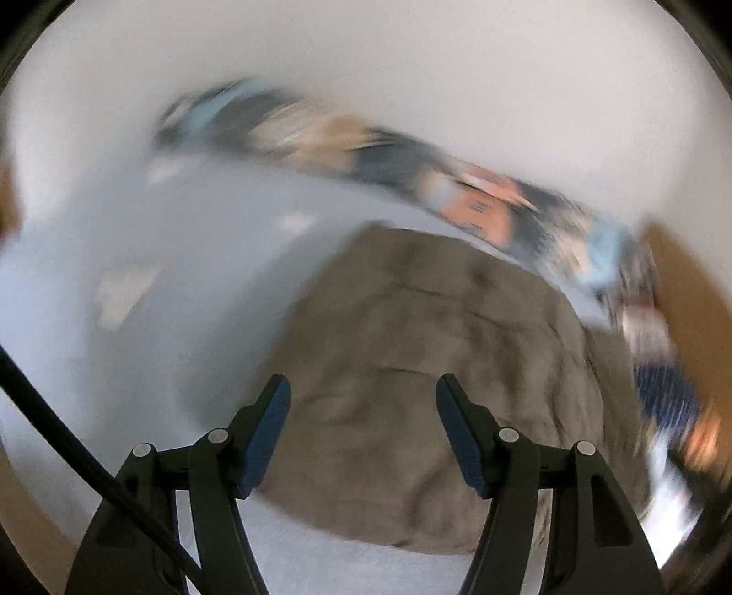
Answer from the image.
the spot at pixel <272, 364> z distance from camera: 17.8 cm
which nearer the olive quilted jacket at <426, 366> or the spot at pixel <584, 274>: the olive quilted jacket at <426, 366>
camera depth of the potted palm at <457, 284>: not visible
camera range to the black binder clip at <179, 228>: not found
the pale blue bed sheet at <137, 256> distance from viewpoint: 29.9 cm
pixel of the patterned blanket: <481, 202>
